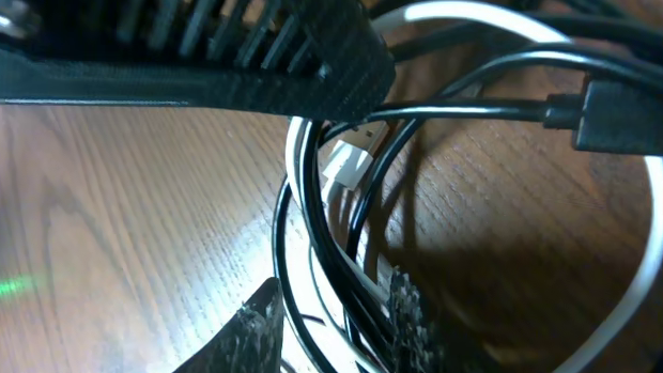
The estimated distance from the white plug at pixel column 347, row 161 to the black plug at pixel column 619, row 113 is 7.3 cm.
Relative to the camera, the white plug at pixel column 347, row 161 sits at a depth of 12.0 cm.
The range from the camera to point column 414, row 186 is 11.6 cm.
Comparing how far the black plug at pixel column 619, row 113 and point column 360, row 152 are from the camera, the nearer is the black plug at pixel column 619, row 113.
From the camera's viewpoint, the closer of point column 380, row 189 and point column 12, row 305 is point column 380, row 189.
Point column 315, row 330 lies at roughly 12.9 cm from the camera.
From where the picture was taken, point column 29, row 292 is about 22.0 cm away.
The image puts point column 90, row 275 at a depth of 19.2 cm.
